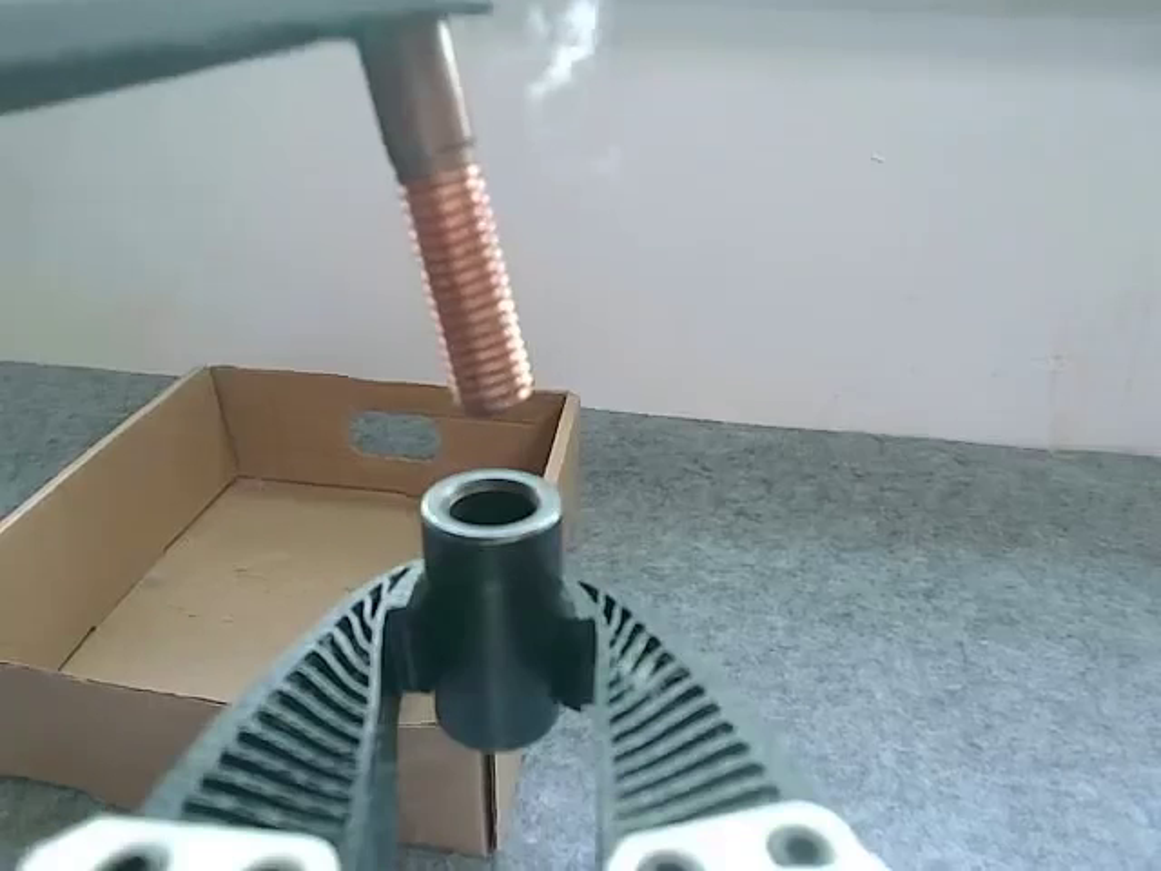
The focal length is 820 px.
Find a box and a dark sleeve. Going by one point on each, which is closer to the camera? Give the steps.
Box: at (292, 545), depth ≈ 37.3 cm
Dark sleeve: at (488, 601), depth ≈ 10.9 cm
Compare the depths: 10.9 < 37.3
Closer: dark sleeve
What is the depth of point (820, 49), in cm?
37.4
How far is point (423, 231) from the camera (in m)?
0.090
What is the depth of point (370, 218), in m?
0.451
